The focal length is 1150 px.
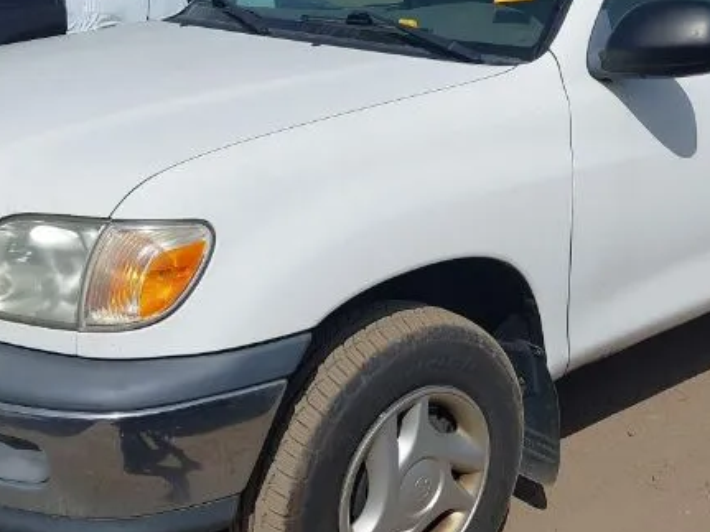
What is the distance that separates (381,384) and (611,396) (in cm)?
186

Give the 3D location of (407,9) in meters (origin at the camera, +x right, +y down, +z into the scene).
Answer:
(0.15, -0.75, 3.32)

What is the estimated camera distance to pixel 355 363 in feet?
8.38

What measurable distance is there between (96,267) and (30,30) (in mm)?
5314

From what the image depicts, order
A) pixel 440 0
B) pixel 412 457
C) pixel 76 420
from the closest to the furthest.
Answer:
pixel 76 420 → pixel 412 457 → pixel 440 0

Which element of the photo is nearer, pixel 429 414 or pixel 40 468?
pixel 40 468

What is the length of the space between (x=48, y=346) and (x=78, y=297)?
12cm

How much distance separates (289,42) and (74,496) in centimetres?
147

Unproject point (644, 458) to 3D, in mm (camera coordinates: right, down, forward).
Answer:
(954, 634, 3737)

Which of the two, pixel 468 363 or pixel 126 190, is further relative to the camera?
pixel 468 363

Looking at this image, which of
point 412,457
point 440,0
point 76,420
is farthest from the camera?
point 440,0

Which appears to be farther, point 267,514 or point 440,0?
point 440,0

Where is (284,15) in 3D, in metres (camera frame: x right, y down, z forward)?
(-0.22, -0.78, 3.55)

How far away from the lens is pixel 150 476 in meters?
2.34

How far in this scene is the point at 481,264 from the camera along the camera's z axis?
2.86 m

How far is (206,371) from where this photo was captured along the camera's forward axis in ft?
7.58

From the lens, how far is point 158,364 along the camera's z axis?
2.31 metres

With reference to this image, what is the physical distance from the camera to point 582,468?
368 centimetres

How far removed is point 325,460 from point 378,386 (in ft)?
0.65

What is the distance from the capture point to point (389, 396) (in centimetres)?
262

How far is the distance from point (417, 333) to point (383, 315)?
0.30ft

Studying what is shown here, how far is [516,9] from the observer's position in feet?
10.2

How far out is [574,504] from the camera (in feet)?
11.4
